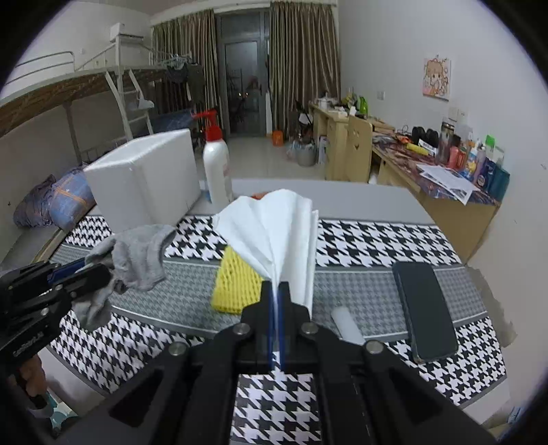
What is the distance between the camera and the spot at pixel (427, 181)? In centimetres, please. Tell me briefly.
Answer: From the lens, the spot at pixel (427, 181) is about 55.4 centimetres away.
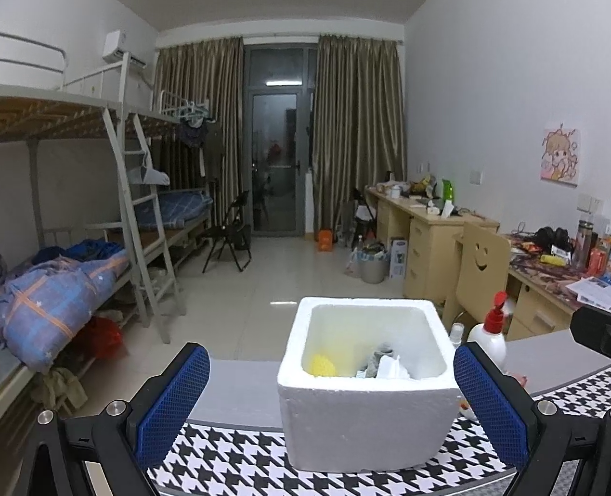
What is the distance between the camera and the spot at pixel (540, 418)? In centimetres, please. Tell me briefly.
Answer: From the lens, the spot at pixel (540, 418) is about 5.3 centimetres away.
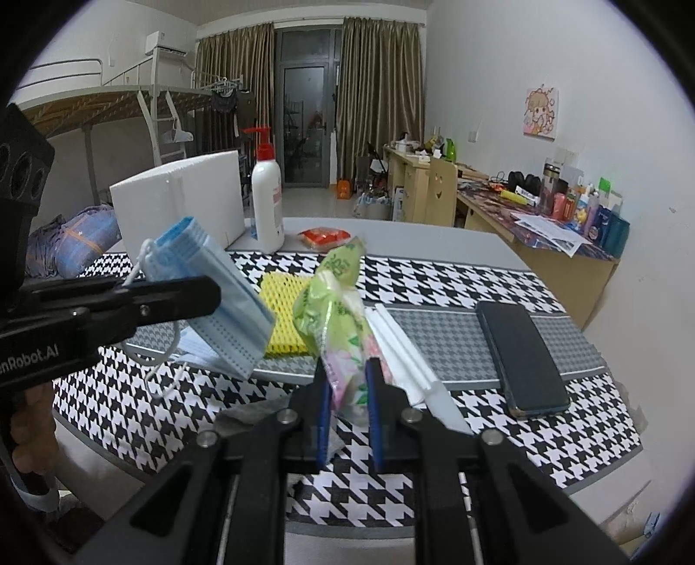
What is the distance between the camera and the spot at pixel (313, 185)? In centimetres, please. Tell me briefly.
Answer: From the lens, the spot at pixel (313, 185) is about 379.2 centimetres away.
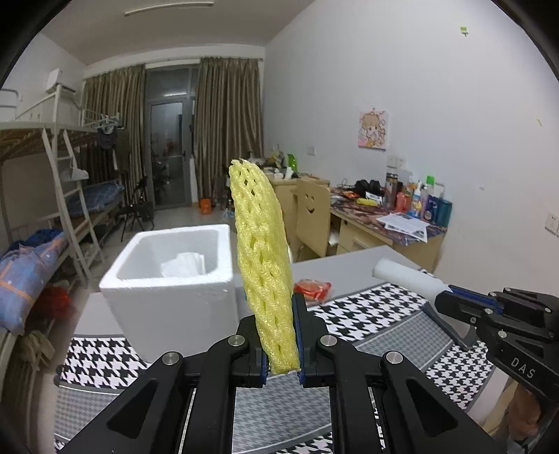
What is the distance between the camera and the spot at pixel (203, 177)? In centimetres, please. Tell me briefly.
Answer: From the lens, the spot at pixel (203, 177) is about 336.4 centimetres away.
